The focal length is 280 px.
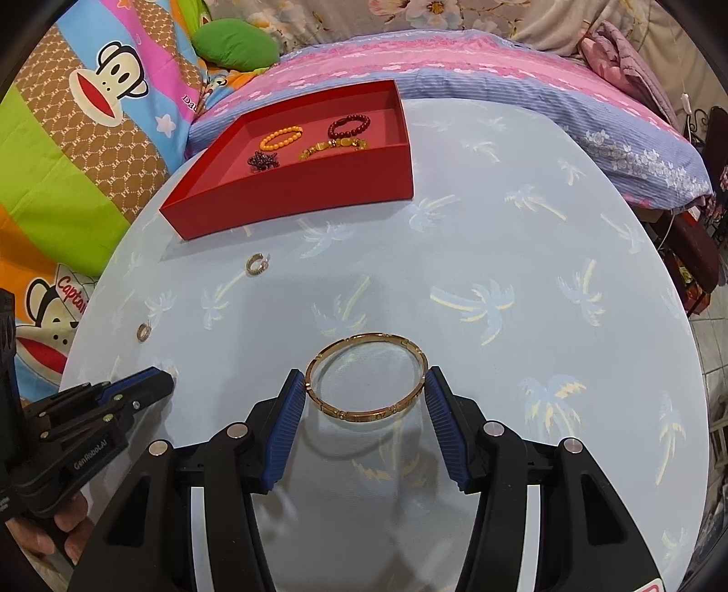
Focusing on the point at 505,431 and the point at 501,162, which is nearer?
the point at 505,431

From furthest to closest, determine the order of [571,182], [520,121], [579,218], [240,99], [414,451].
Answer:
1. [240,99]
2. [520,121]
3. [571,182]
4. [579,218]
5. [414,451]

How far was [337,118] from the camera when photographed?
0.346m

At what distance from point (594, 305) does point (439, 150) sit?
208 millimetres

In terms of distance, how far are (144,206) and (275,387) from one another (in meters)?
0.449

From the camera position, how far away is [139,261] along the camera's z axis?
264 millimetres

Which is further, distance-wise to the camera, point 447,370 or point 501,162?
point 501,162

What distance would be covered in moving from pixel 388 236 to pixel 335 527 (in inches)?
7.34

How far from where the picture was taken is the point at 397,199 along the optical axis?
216mm

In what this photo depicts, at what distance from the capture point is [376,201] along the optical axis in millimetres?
217

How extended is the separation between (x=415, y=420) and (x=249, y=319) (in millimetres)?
127

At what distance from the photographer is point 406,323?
0.527 ft

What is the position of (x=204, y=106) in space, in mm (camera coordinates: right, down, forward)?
(-411, -510, 495)

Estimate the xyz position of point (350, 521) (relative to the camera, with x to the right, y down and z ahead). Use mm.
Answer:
(-7, 106, 109)

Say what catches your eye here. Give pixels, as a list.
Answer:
- loud cartoon monkey blanket (91,114)
- gold bangle (366,377)

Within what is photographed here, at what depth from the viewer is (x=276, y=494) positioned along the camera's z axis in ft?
0.398

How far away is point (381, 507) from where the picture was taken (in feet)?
0.364

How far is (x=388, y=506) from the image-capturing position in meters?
0.111
